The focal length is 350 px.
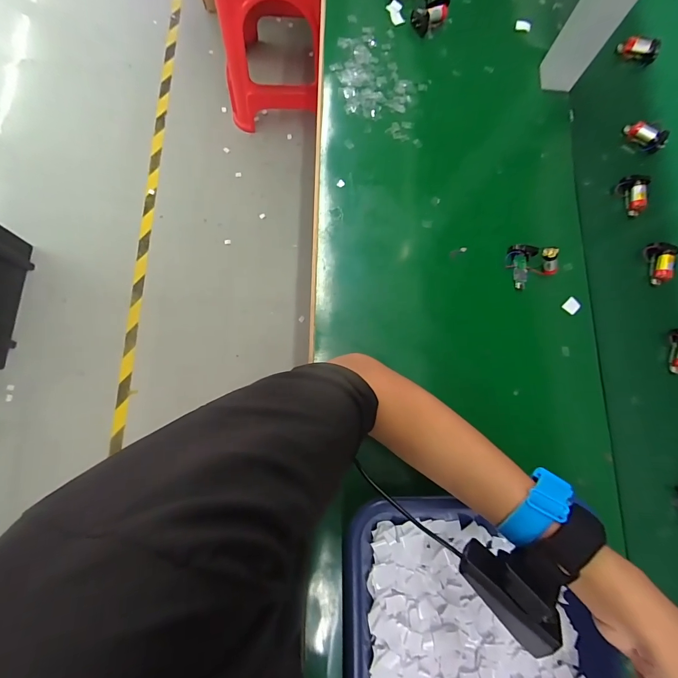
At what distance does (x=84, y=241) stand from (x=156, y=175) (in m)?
0.330

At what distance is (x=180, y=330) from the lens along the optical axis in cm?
113.5

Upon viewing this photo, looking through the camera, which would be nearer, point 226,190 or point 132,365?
point 132,365

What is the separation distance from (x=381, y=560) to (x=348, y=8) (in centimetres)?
68.9

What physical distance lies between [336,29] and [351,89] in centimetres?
10.0

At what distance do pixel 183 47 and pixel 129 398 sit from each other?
52.39 inches

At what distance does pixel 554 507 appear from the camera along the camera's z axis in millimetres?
236

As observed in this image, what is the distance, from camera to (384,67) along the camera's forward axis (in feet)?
1.556

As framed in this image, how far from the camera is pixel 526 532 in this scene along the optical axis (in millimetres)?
245

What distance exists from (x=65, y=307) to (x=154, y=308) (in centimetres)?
28.3

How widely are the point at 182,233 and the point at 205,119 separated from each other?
0.453 meters

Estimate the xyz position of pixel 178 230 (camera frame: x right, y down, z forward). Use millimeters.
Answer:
(-550, -370, 1202)

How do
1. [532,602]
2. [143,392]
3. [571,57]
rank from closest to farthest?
[532,602] → [571,57] → [143,392]

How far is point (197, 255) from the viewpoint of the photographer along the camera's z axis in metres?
1.186

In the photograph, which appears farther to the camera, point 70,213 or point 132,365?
point 70,213

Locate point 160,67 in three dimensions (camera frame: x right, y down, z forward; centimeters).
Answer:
(-67.6, -102.6, 132.9)

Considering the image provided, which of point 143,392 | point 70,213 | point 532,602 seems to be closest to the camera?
point 532,602

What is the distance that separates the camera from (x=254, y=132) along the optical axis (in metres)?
1.287

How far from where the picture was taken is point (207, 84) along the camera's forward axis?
1315mm

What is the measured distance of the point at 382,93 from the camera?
467mm

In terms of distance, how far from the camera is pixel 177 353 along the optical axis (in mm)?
1128

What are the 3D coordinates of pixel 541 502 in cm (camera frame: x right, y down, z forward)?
(13.8, 11.1, 23.9)
